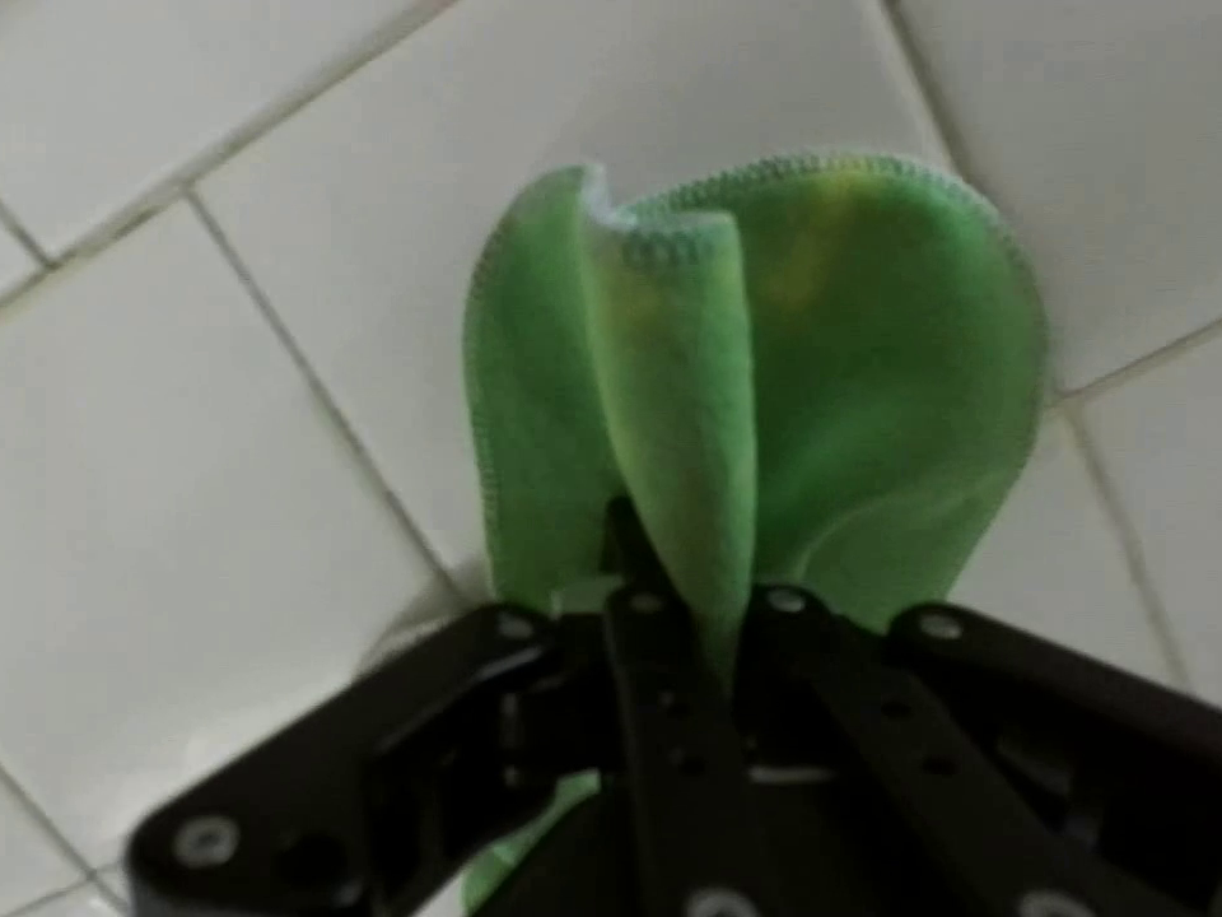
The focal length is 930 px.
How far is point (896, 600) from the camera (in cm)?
16.3
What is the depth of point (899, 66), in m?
0.14
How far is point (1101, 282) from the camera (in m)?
0.15
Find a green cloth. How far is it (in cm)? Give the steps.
Pixel: (756, 339)
Opposite edges: (474, 431), (1041, 401)
Apparent size = √((1041 - 474)² + (431 - 401)²) = 568 px
True size ≈ 9.3 cm
Depth = focal length · true size / apparent size = 930 · 9.3 / 568 = 15.2 cm
